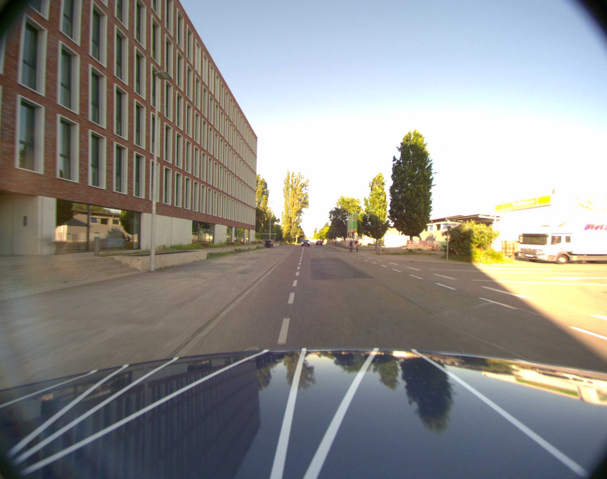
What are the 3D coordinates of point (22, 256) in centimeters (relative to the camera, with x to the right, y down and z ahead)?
(-1225, 63, 926)

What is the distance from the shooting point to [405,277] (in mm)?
10004

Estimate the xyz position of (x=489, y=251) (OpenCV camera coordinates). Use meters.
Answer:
(15.52, 0.84, 17.95)

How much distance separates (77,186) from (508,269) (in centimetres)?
2686

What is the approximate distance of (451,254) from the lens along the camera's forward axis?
20.4 m

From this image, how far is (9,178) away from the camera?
8.34 meters

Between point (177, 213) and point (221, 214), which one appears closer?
point (177, 213)

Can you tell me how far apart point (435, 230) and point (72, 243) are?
56.6m

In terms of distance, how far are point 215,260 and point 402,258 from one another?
18071 mm

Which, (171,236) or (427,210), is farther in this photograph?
(427,210)

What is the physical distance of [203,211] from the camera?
22.7 m

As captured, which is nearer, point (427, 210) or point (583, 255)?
point (583, 255)

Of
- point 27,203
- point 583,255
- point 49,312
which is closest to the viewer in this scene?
point 49,312

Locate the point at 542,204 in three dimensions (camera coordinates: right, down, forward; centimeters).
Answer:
(2930, -465, 2633)

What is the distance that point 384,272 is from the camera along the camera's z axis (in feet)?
37.3

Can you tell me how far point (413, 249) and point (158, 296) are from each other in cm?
2493

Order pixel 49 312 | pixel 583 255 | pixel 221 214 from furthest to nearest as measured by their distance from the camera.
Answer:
pixel 221 214, pixel 583 255, pixel 49 312

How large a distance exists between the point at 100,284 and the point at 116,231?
31.4ft

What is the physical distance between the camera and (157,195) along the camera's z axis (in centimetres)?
1593

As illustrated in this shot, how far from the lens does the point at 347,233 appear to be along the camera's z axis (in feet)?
161

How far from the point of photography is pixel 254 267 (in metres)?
12.0

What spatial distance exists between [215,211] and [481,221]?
1621 inches

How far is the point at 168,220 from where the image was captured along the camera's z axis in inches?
679
